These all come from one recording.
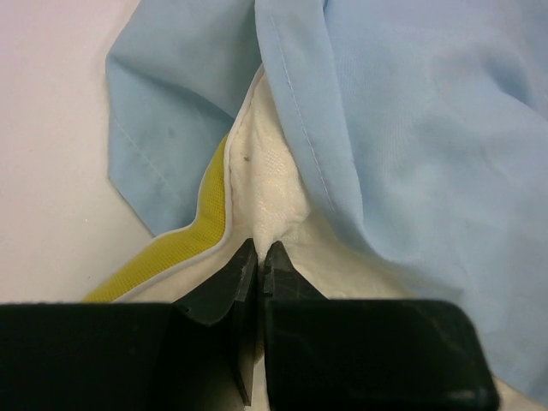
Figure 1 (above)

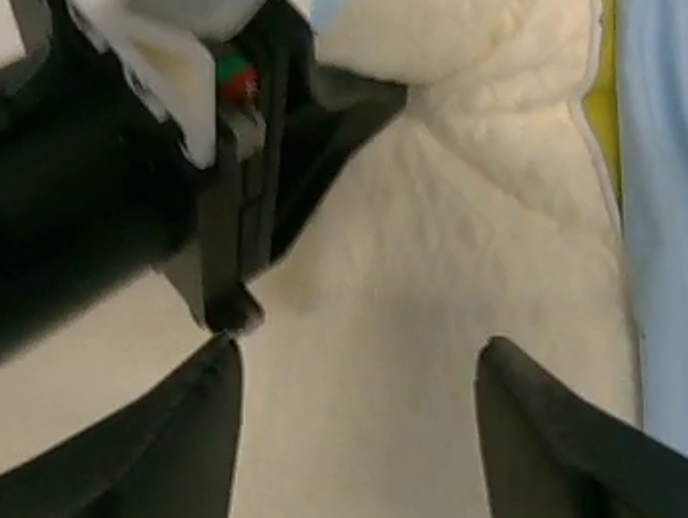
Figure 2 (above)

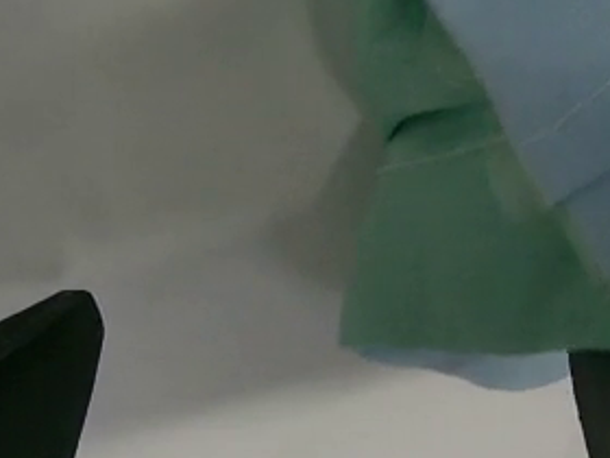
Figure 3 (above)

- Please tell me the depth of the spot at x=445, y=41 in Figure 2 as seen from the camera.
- Maybe 24.8 centimetres.
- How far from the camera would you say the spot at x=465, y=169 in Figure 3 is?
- 13.1 centimetres or so.
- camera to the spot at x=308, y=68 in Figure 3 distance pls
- I'd say 13.6 centimetres.
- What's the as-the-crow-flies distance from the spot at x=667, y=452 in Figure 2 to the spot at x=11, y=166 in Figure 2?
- 12.8 centimetres
